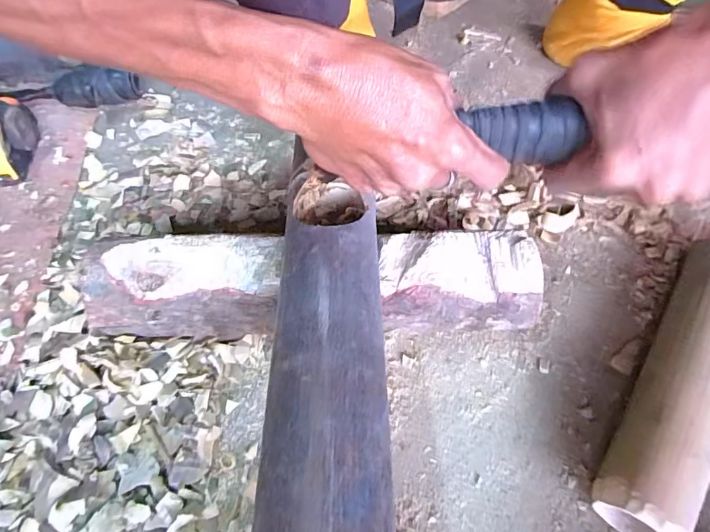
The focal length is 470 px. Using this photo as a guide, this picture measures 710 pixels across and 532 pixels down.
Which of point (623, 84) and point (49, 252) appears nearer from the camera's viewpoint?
point (623, 84)

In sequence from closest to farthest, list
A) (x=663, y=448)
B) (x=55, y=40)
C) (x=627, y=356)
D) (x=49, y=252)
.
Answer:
1. (x=55, y=40)
2. (x=663, y=448)
3. (x=627, y=356)
4. (x=49, y=252)

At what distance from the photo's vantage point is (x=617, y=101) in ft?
0.752

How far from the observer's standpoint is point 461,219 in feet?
1.326

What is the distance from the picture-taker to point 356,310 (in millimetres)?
250

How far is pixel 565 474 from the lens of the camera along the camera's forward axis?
1.031ft

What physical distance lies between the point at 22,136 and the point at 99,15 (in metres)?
0.288

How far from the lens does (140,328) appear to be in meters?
0.321

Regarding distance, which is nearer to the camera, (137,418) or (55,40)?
(55,40)

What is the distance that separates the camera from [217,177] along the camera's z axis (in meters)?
0.431

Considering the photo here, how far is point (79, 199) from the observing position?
1.370 feet

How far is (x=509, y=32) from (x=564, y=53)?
8.1cm

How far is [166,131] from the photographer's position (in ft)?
1.515

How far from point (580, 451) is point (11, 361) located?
1.334ft

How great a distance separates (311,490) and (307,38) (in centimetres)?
19.7

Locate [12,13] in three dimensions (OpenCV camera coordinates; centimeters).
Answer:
(-15.4, -11.3, 20.2)

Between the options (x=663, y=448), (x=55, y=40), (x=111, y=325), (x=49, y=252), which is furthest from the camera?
(x=49, y=252)

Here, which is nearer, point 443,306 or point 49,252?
point 443,306

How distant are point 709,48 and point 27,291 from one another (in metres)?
0.461

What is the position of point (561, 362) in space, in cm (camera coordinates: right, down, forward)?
(14.9, 7.0, 35.2)

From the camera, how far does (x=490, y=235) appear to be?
343 millimetres

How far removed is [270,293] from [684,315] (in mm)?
278

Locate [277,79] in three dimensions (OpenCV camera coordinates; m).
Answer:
(-0.037, -0.089, 0.222)
